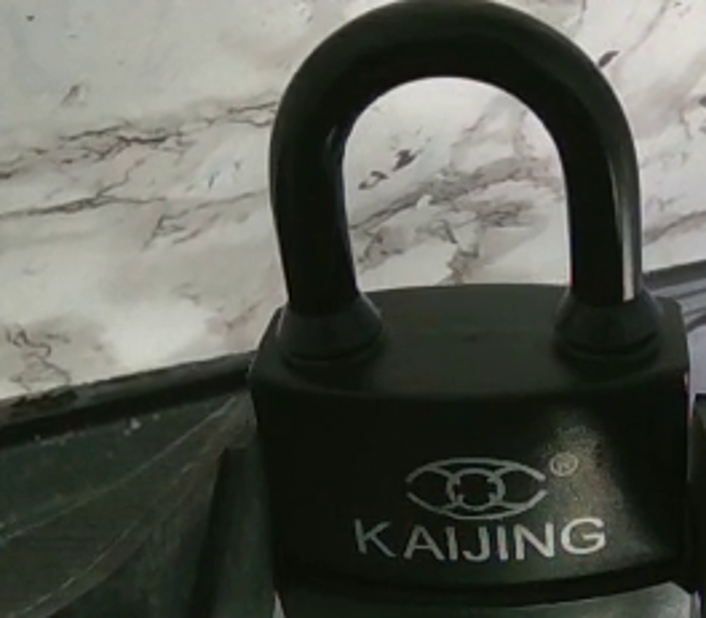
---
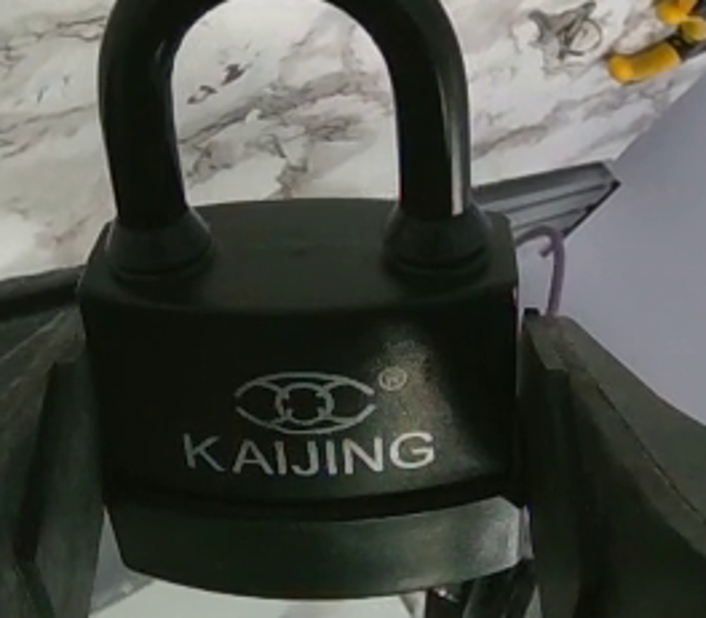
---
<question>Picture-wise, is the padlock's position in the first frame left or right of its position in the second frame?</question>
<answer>Right</answer>
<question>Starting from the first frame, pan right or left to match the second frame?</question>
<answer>Right</answer>
